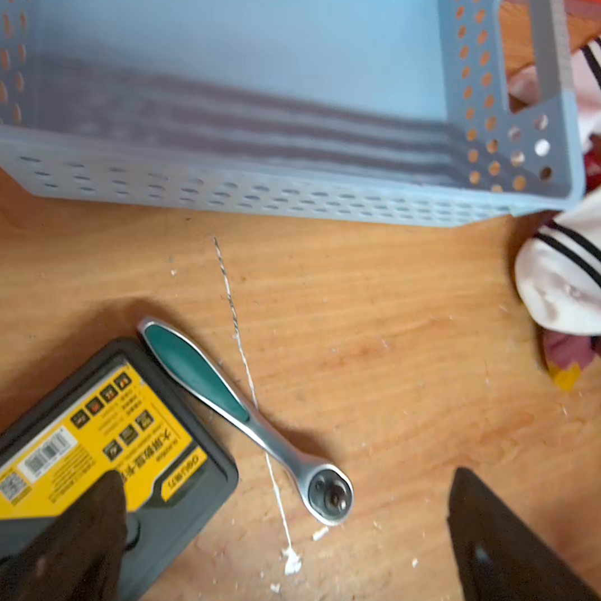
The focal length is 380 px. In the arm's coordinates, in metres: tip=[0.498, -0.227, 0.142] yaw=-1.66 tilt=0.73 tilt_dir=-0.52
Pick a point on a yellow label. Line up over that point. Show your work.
Yellow label: pixel (197, 457)
Spot straight below the gripper: (208, 415)
Error right in the image ≈ -0.009 m
Error up in the image ≈ -0.014 m
Image right, in the arm's axes = (cos(yaw), sin(yaw)) = (cos(-1.66), sin(-1.66)) = (-0.089, -0.996)
Image up, in the arm's axes = (-sin(yaw), cos(yaw)) = (0.996, -0.089)
Move = error right * image right + error up * image up = -0.009 * (-0.089, -0.996) + (-0.014) * (0.996, -0.089) = (-0.013, 0.010) m
Target = tip + move = (0.498, -0.227) + (-0.013, 0.010) = (0.485, -0.217) m
Length of the move = sqrt((-0.013)^2 + 0.010^2) = 0.016 m
Lined up before moving (within 0.02 m)? 0.016 < 0.02, so yes
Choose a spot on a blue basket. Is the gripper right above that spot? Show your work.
Blue basket: pixel (261, 81)
Spot straight below the gripper: (208, 415)
Error right in the image ≈ 0.025 m
Error up in the image ≈ 0.186 m
Image right, in the arm's axes = (cos(yaw), sin(yaw)) = (cos(-1.66), sin(-1.66)) = (-0.089, -0.996)
Image up, in the arm's axes = (-sin(yaw), cos(yaw)) = (0.996, -0.089)
Move = error right * image right + error up * image up = 0.025 * (-0.089, -0.996) + 0.186 * (0.996, -0.089) = (0.183, -0.041) m
Target = tip + move = (0.498, -0.227) + (0.183, -0.041) = (0.681, -0.268) m
Length of the move = sqrt(0.183^2 + (-0.041)^2) = 0.188 m
Lined up (within 0.02 m)? 0.188 >= 0.02, so no
